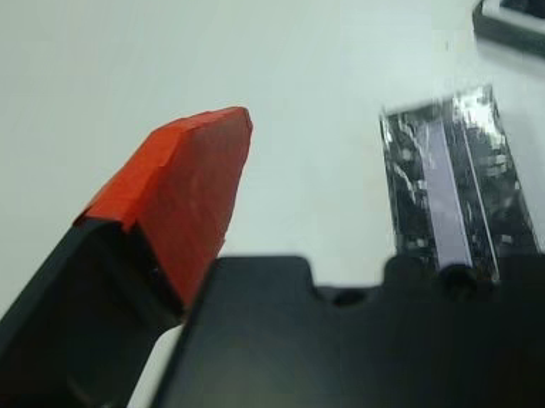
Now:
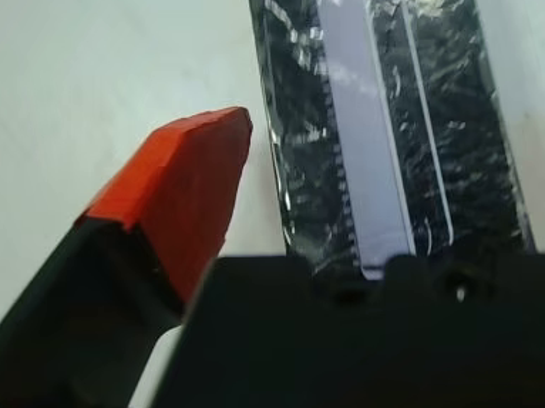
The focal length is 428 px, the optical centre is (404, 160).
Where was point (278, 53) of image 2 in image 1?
[401, 195]
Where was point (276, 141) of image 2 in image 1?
[398, 246]
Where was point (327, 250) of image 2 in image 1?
hidden
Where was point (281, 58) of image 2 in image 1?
[402, 198]
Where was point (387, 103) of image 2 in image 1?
[464, 224]
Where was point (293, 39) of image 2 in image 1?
[409, 187]
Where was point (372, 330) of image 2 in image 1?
on the gripper
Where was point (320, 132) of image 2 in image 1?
[424, 241]
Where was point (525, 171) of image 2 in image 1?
out of view
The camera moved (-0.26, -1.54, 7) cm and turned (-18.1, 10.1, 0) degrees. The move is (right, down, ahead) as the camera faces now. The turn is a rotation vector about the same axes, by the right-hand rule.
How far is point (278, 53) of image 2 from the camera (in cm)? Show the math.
Match in image 1: (401, 195)
Lens distortion: small
Without the rotation = (401, 195) rotated by (18.1, -10.1, 0) degrees = (323, 57)
Parallax in x = 323 - 278 = 45 px
Pixels from centre = 323 - 404 = -81 px
Depth = (focal length * move right - pixels from centre * move ahead) / parallax = (428 * (-0.26) - (-81) * 7) / 45 = (-111.28 - (-567)) / 45 = 455.72 / 45 = 10.1 cm
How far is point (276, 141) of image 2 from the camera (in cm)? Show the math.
Match in image 1: (398, 246)
Lens distortion: small
Without the rotation = (398, 246) rotated by (18.1, -10.1, 0) degrees = (321, 109)
Parallax in x = 321 - 276 = 45 px
Pixels from centre = 321 - 404 = -83 px
Depth = (focal length * move right - pixels from centre * move ahead) / parallax = (428 * (-0.26) - (-83) * 7) / 45 = (-111.28 - (-581)) / 45 = 469.72 / 45 = 10.4 cm
